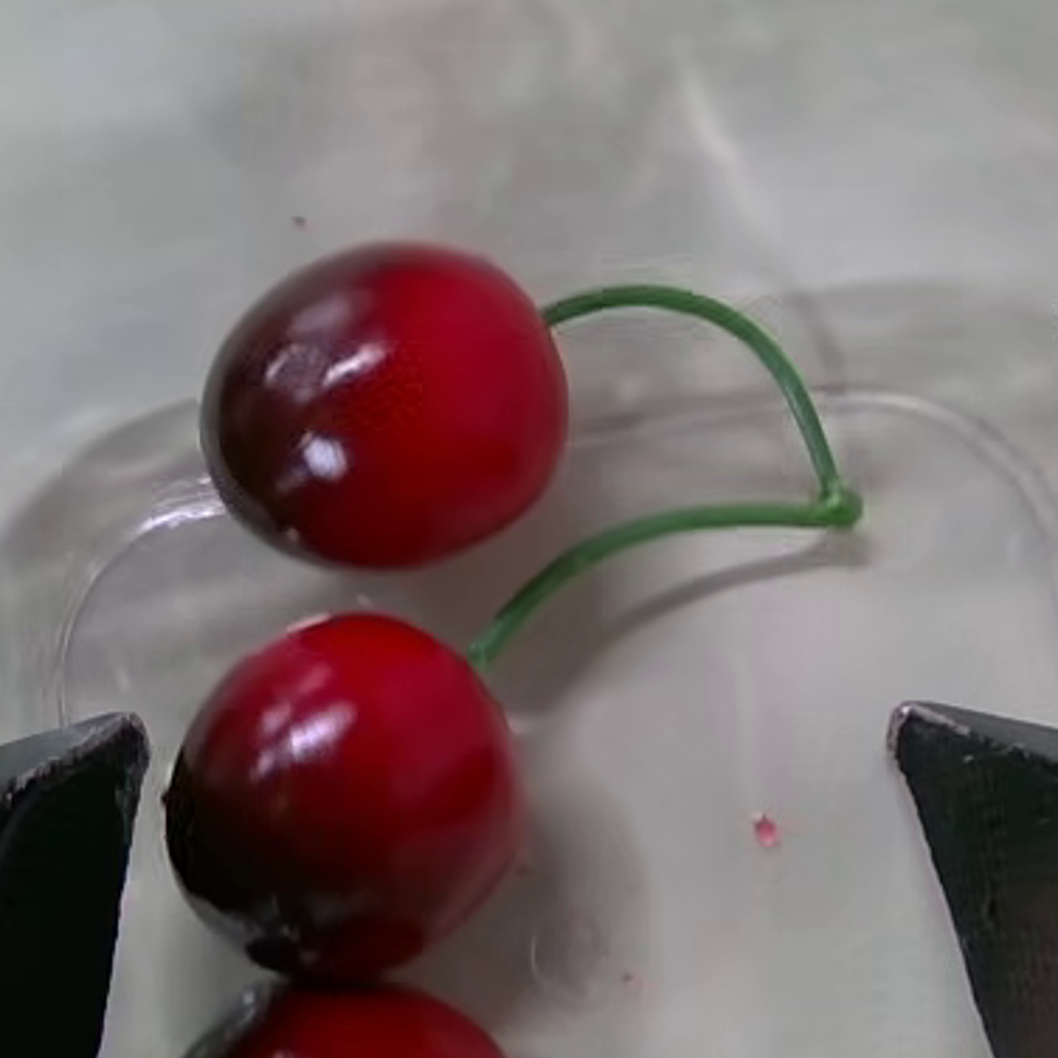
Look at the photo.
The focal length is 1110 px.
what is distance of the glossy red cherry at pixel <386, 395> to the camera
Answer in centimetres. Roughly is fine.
9 centimetres.
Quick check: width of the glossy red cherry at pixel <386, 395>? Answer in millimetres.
32 millimetres.
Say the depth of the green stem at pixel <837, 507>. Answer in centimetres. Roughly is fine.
10 centimetres.
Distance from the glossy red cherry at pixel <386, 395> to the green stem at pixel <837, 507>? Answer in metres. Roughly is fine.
0.04 metres.
